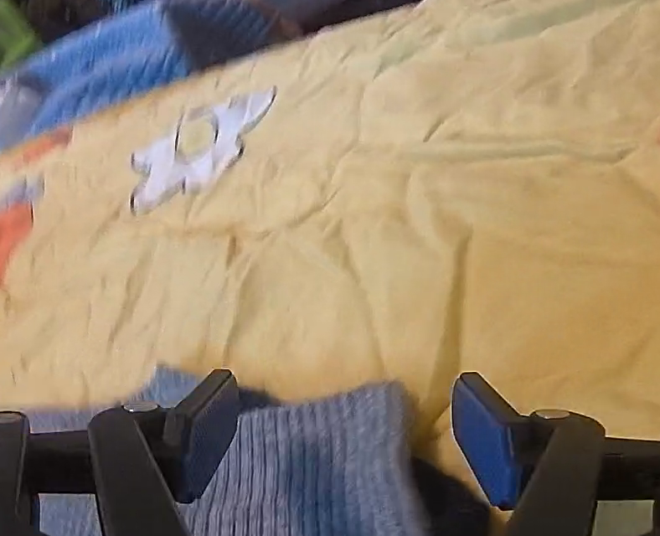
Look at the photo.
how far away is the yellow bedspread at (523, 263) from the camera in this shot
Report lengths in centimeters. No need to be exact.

19 cm, roughly.

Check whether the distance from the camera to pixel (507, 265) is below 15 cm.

No

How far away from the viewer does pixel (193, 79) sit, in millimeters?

I'd say 438 mm.

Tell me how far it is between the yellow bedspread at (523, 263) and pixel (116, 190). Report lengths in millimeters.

~261 mm

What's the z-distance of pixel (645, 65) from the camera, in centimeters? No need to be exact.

Close to 23 cm.

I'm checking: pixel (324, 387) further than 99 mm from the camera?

Yes

